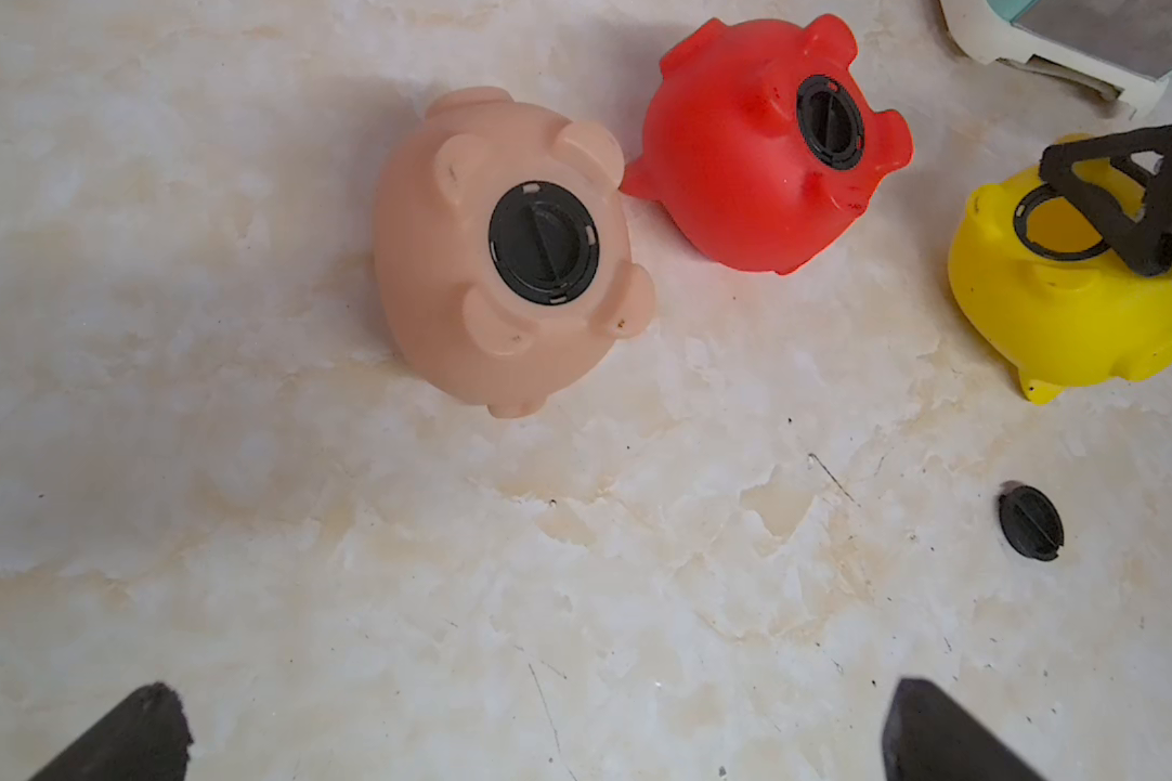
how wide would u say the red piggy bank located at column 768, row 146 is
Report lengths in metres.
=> Something like 0.115 metres.
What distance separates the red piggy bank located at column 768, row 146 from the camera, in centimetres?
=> 31.9 centimetres.
